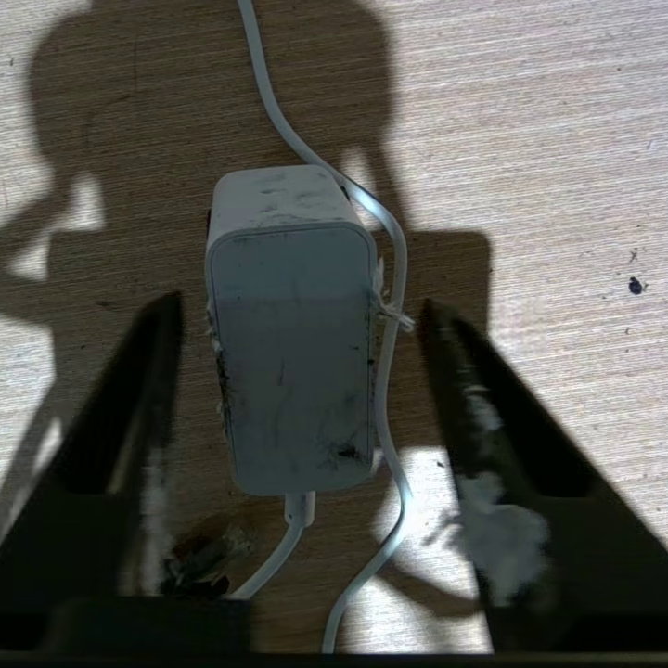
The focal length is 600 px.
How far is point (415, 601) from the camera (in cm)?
17.8
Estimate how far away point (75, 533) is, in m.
0.082
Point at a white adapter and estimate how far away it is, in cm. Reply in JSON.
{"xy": [289, 249], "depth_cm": 10.7}
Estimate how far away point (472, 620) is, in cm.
18.0
